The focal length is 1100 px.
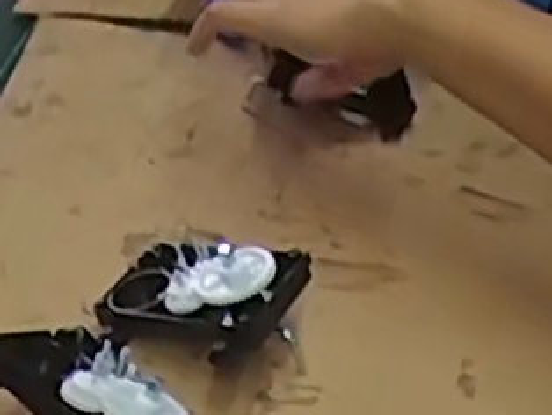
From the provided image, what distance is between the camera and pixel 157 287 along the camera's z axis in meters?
0.586

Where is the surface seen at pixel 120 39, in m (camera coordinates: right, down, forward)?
(-0.115, -0.123, 0.820)

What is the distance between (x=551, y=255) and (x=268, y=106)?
217mm

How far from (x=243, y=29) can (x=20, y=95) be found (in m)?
0.194

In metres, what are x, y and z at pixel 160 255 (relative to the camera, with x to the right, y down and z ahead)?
(-0.064, 0.027, 0.609)

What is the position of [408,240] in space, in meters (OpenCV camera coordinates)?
(0.079, 0.019, 0.657)

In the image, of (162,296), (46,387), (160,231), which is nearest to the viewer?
(46,387)

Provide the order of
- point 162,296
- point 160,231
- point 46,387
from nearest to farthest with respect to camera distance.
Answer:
point 46,387
point 162,296
point 160,231

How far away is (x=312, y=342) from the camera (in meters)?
0.575

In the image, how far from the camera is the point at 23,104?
75.0 centimetres

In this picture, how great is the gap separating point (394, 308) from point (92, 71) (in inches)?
12.47

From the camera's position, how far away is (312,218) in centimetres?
66.7

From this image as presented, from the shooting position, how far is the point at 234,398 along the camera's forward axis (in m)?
0.551

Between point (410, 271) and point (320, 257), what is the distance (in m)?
0.052

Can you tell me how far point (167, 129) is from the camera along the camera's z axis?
0.741 metres

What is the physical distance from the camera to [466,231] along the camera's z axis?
66.5cm

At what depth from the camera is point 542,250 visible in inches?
25.29

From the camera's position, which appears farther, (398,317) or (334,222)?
(334,222)

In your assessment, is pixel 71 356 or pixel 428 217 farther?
pixel 428 217

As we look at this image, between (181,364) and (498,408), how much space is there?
16.2 cm

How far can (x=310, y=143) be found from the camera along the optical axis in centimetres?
72.0

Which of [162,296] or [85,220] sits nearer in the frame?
[162,296]

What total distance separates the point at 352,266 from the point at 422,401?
10.3 centimetres
